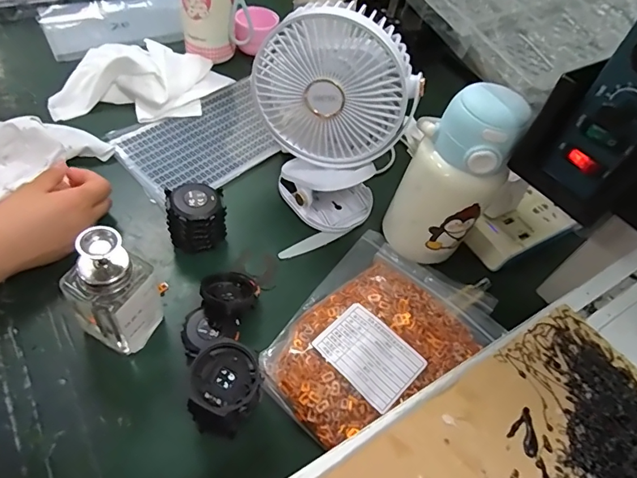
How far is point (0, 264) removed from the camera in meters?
0.338

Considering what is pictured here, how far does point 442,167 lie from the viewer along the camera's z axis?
0.402m

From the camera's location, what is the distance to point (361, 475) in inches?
7.90

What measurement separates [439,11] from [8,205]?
1.315 feet

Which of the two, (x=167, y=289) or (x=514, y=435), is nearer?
(x=514, y=435)

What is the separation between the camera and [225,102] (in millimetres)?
562

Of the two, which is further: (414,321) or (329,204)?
(329,204)

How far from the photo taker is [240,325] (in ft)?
1.287

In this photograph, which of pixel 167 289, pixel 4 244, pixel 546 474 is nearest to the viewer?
pixel 546 474

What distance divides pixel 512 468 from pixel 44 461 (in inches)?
11.98

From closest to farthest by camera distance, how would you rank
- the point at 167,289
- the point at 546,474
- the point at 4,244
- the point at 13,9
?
the point at 546,474
the point at 4,244
the point at 167,289
the point at 13,9

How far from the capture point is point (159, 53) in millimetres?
560

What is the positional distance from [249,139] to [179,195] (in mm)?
167

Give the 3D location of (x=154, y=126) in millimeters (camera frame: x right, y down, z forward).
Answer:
(-200, -138, 522)

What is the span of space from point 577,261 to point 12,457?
1.490ft

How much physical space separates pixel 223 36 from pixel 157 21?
0.527 feet

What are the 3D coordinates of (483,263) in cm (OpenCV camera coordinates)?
(17.3, 2.6, 48.1)

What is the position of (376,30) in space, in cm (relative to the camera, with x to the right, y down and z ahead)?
(4.8, -17.6, 37.6)

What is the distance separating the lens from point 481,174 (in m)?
0.371

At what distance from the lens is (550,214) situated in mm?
508

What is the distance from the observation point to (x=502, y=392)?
0.237 metres

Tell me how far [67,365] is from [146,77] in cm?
34.8

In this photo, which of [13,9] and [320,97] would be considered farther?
[13,9]
